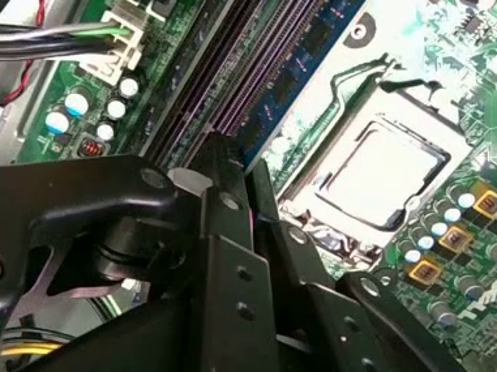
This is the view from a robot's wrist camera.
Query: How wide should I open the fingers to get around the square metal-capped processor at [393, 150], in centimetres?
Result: 5.6cm.
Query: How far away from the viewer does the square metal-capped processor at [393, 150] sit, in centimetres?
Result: 18.4cm.
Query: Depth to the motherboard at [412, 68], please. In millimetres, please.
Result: 173mm.
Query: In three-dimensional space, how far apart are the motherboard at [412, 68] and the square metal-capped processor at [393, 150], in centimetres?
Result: 2.9cm.
